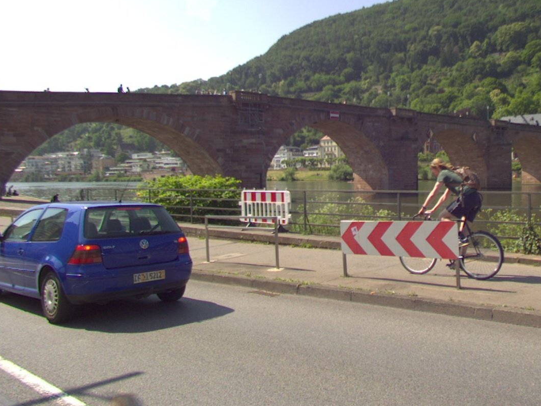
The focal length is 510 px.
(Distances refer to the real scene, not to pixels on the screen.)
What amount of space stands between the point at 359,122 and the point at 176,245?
222ft

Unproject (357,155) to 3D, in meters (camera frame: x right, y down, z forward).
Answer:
(13.65, -7.17, 78.37)

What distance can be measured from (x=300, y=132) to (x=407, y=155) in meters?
18.6

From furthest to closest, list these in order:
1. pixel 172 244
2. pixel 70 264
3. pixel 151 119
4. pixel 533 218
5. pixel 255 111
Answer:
pixel 255 111 > pixel 151 119 > pixel 533 218 > pixel 172 244 > pixel 70 264

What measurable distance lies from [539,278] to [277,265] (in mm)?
4653

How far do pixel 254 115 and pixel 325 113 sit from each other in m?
11.6

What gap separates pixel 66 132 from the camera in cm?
5143

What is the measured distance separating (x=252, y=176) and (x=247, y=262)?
50142mm

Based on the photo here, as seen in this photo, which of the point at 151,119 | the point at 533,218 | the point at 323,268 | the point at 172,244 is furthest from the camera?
the point at 151,119

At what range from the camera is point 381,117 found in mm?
74751

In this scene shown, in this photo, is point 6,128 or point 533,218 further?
point 6,128

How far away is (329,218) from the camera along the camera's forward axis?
1442 centimetres

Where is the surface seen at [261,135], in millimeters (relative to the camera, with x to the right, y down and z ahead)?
(-929, -7803, 60576)

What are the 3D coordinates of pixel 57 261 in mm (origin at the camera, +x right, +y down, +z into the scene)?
(-2401, 649, 6261)

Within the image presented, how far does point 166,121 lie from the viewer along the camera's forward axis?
186 ft

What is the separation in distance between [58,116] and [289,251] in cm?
4492

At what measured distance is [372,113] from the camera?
241ft

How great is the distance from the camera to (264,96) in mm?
62265

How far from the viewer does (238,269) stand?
961 centimetres

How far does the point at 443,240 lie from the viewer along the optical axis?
659cm

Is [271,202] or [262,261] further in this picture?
[271,202]

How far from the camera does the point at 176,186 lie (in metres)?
20.2

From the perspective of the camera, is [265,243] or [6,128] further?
[6,128]
